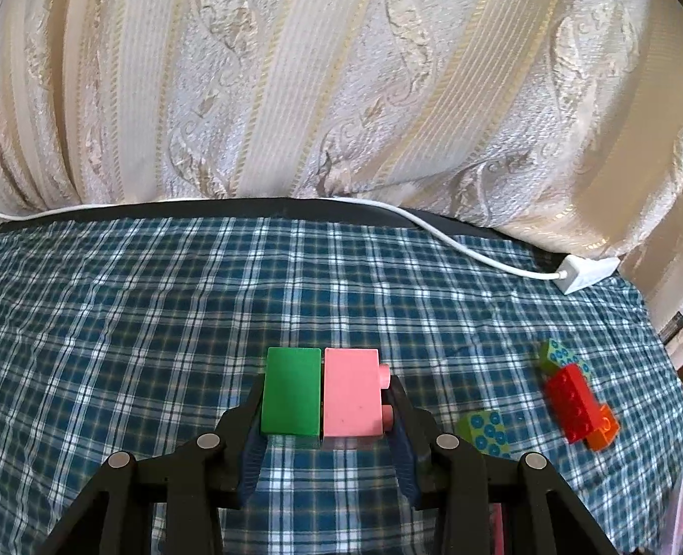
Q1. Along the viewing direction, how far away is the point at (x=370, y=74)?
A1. It's 0.25 meters away.

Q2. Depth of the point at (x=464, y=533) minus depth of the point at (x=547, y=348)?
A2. Depth difference is -0.19 meters.

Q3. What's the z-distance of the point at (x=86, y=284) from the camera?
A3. The camera is 0.22 meters from the point at (x=86, y=284).

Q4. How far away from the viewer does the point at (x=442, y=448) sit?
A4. Close to 0.07 meters.

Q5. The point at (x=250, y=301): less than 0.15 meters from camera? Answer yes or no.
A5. No

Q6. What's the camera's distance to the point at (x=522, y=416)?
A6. 0.20 meters.

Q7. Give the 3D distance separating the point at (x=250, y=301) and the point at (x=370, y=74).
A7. Best guess: 0.24 meters.

